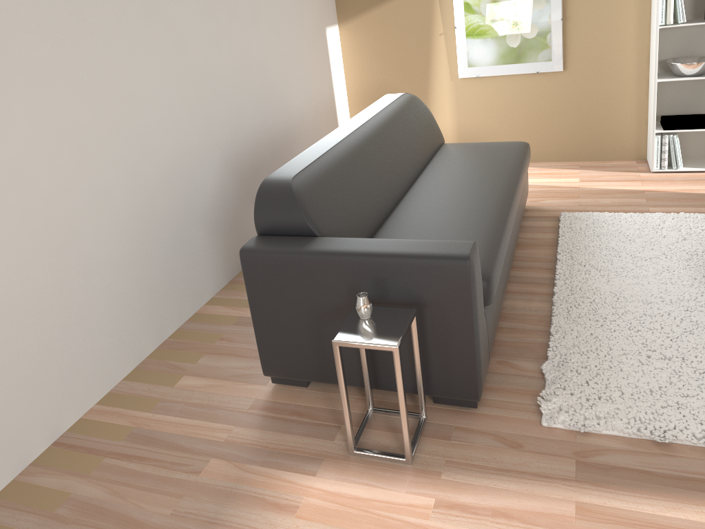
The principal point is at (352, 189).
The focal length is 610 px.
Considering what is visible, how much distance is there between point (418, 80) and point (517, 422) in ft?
11.3

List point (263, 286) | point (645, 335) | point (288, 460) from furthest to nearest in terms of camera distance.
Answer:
point (645, 335) → point (263, 286) → point (288, 460)

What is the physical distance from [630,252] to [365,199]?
5.01ft

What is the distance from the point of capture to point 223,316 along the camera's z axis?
3.21 meters

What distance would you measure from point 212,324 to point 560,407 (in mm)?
1759

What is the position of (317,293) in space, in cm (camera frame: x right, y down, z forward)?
(-13, 39, 230)

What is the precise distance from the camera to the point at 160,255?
3.02m

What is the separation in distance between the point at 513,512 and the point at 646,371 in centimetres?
85

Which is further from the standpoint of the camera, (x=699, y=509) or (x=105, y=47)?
(x=105, y=47)

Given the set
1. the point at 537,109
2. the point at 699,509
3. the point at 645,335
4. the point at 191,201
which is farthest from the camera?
the point at 537,109

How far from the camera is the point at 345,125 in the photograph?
3.36 meters

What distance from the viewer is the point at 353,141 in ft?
10.1

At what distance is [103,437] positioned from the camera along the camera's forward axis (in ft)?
7.88

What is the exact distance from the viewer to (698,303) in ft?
8.91

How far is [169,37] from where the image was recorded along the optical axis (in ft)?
10.1

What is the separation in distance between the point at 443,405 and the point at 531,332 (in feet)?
2.06

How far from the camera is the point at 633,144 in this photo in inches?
187

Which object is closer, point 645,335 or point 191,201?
point 645,335

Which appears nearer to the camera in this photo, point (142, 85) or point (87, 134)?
point (87, 134)

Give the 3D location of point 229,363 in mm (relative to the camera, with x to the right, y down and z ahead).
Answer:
(-565, 798, 2784)

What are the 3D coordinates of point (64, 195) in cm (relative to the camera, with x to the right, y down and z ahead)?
(-117, 3, 246)

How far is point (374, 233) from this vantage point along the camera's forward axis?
277 cm

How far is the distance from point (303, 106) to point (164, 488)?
300 centimetres
